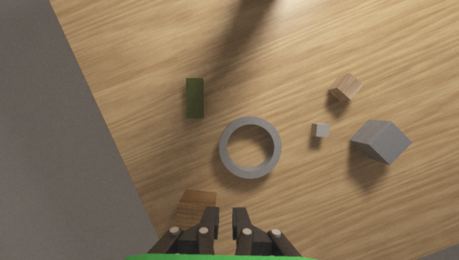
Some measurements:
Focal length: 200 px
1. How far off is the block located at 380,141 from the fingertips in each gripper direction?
8.9 inches right, then 0.5 inches up, then 6.4 inches forward
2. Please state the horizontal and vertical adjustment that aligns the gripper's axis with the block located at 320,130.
5.8 inches right, then 1.0 inches up
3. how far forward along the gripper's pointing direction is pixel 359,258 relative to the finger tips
7.8 inches
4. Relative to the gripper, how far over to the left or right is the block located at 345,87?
7.1 inches right
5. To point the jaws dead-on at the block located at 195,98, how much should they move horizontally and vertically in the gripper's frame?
2.0 inches left, then 3.0 inches up
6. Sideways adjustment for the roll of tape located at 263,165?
2.3 inches right
